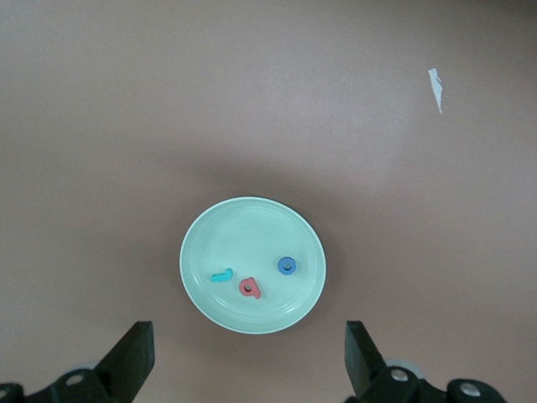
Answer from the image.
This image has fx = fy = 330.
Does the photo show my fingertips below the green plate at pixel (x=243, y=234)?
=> Yes.
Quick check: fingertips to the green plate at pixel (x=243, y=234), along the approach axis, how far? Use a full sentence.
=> Along where the gripper points, the separation between its tips and the green plate is 0.289 m.
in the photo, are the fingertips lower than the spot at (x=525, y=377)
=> No.
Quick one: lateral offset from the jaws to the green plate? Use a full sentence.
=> Seen from the wrist camera, the green plate is offset from the fingertips by 0.028 m to the left.
